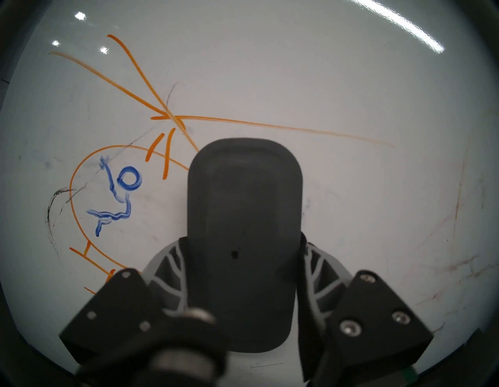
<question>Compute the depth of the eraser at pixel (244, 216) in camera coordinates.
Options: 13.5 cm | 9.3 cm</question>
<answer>9.3 cm</answer>
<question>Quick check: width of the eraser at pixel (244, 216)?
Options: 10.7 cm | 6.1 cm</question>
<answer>6.1 cm</answer>
